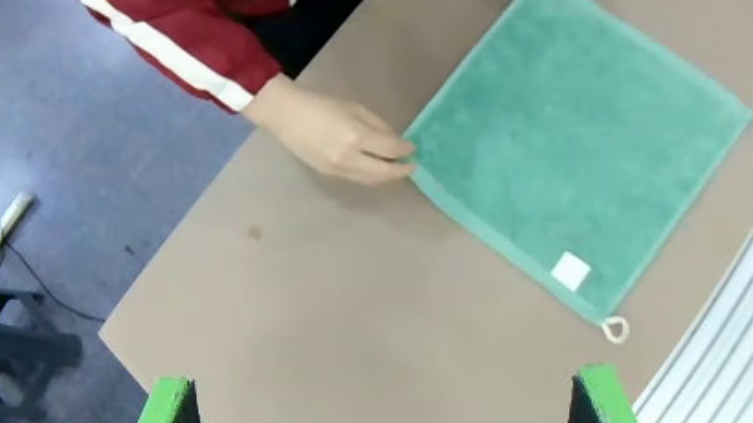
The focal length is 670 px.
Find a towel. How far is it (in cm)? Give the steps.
Pixel: (579, 138)
Edges: (464, 60), (678, 221)
Apparent size = √((678 - 464)² + (221 - 60)²) = 268 px
True size ≈ 32.2 cm
Distance from the camera = focal length · true size / apparent size = 670 · 32.2 / 268 = 80.5 cm
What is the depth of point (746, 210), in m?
0.708
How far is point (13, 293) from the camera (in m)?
1.863
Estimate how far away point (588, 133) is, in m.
0.754
